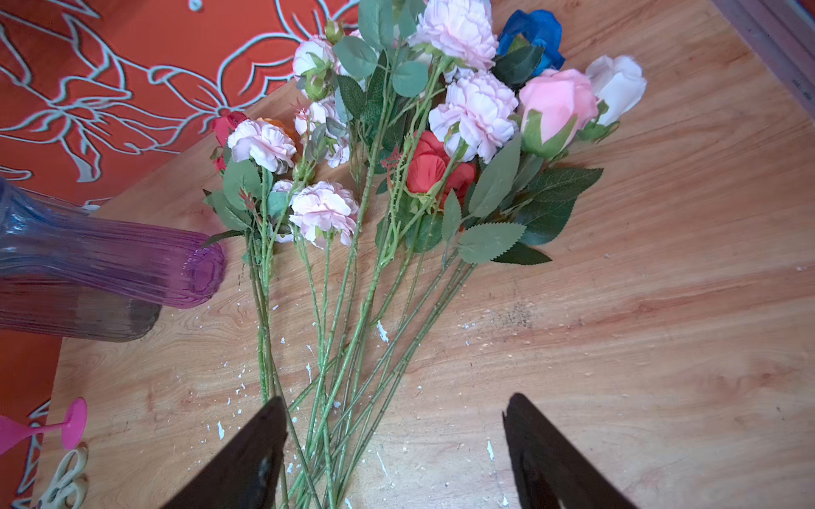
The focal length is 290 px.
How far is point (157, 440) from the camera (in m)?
0.41
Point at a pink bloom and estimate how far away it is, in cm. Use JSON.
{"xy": [324, 205], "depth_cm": 29.7}
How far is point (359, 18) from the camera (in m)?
0.25
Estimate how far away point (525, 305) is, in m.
0.26
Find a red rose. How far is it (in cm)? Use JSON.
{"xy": [431, 160], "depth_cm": 27.5}
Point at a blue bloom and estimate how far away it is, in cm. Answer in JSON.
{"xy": [536, 25], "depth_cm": 25.4}
